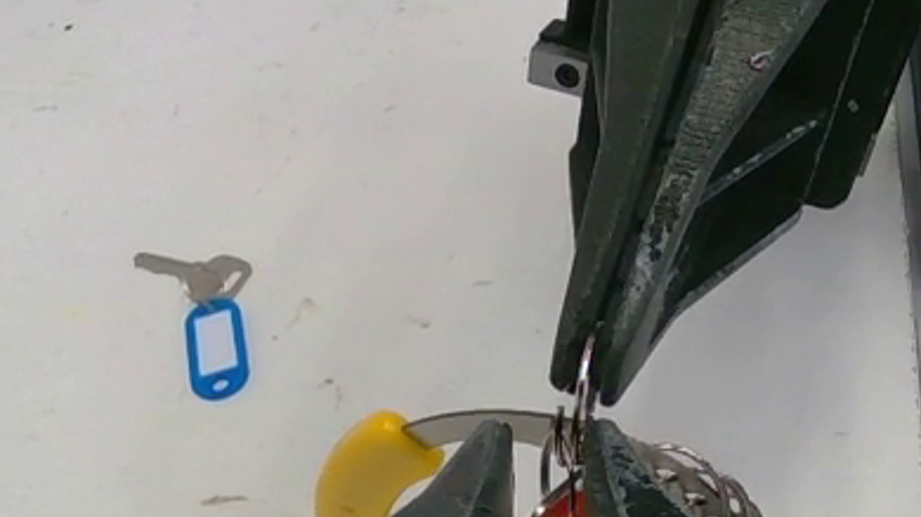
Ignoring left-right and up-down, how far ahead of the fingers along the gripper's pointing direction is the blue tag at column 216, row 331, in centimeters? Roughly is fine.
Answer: 15 cm
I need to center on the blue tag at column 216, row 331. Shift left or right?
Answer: Left
